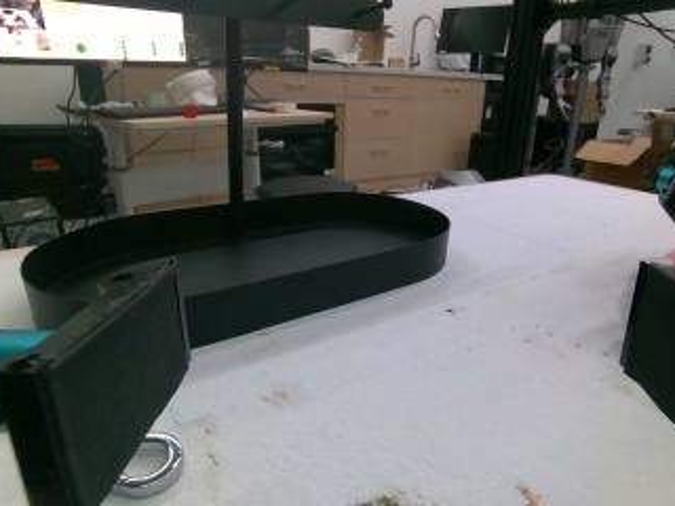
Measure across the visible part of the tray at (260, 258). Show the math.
Actual span ≈ 25.3 cm
Edges: (27, 300), (445, 241)
Span in pixels = √((445 - 27)² + (300 - 241)²) = 422 px
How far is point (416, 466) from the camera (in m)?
0.17
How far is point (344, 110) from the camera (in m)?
3.02
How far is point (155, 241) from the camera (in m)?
0.35
